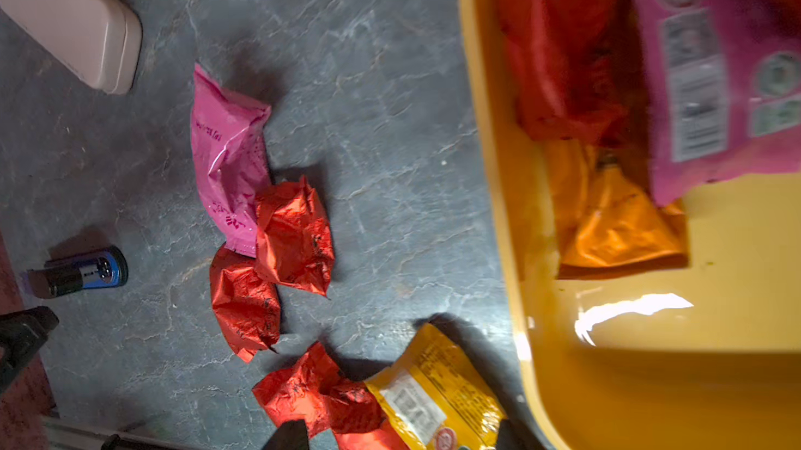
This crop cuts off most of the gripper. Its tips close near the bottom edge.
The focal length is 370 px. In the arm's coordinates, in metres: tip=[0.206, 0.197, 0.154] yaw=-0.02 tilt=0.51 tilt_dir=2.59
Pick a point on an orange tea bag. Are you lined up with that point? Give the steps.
Orange tea bag: pixel (617, 220)
Spot straight below the gripper: (503, 277)
Gap right in the image ≈ 0.052 m
Gap up in the image ≈ 0.043 m
Image right, in the arm's axes = (cos(yaw), sin(yaw)) = (cos(-0.02), sin(-0.02)) = (1.000, -0.020)
Image up, in the arm's axes = (-sin(yaw), cos(yaw)) = (0.020, 1.000)
Move = gap right * image right + gap up * image up = 0.052 * (1.000, -0.020) + 0.043 * (0.020, 1.000) = (0.053, 0.042) m
New position = tip + move = (0.206, 0.197) + (0.053, 0.042) = (0.259, 0.239) m
Length of the move = sqrt(0.053^2 + 0.042^2) = 0.068 m
Lined up (within 0.02 m)? 0.068 >= 0.02, so no
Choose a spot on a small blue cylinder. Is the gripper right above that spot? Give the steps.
Small blue cylinder: pixel (83, 270)
Spot straight below the gripper: (503, 277)
Gap right in the image ≈ -0.402 m
Gap up in the image ≈ -0.040 m
Image right, in the arm's axes = (cos(yaw), sin(yaw)) = (cos(-0.02), sin(-0.02)) = (1.000, -0.020)
Image up, in the arm's axes = (-sin(yaw), cos(yaw)) = (0.020, 1.000)
Move = gap right * image right + gap up * image up = -0.402 * (1.000, -0.020) + (-0.040) * (0.020, 1.000) = (-0.403, -0.032) m
New position = tip + move = (0.206, 0.197) + (-0.403, -0.032) = (-0.197, 0.165) m
Length of the move = sqrt((-0.403)^2 + (-0.032)^2) = 0.404 m
Lined up (within 0.02 m)? 0.404 >= 0.02, so no
